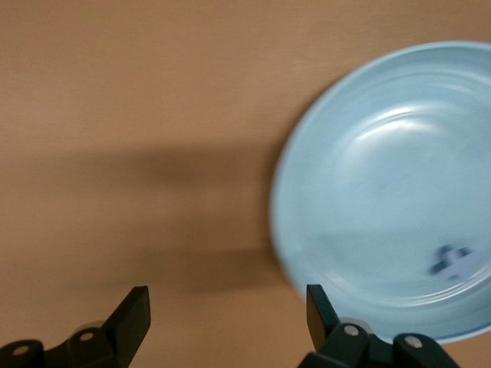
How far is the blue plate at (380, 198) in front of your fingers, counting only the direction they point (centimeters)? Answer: 4.8 cm.
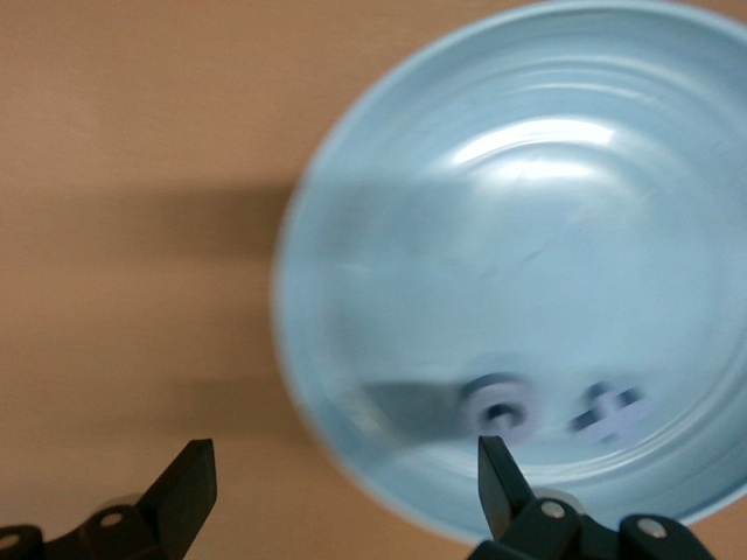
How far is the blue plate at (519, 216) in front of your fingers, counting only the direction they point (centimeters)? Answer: 1.2 cm.
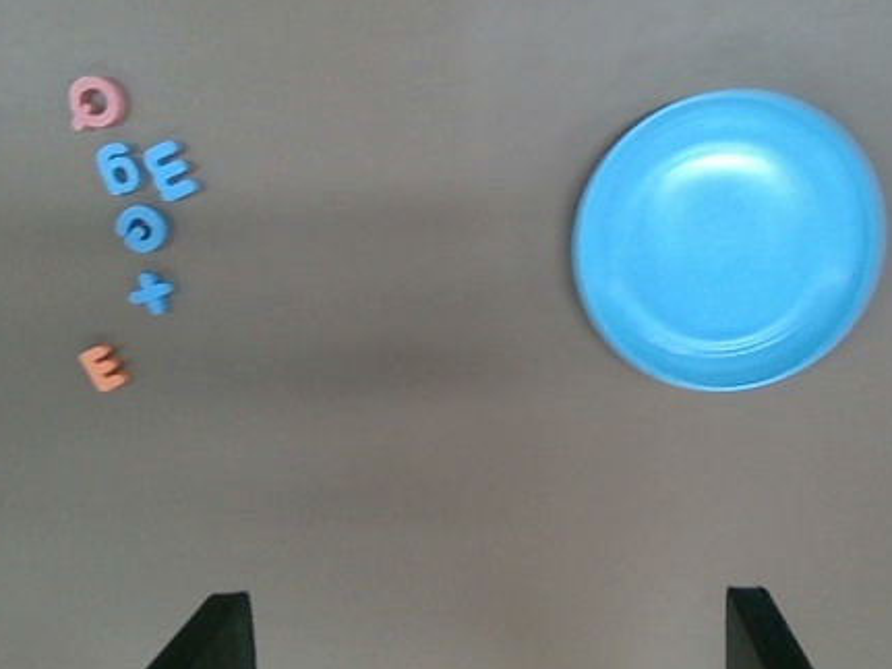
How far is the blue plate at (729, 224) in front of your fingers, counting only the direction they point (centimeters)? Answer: 38.1 cm.
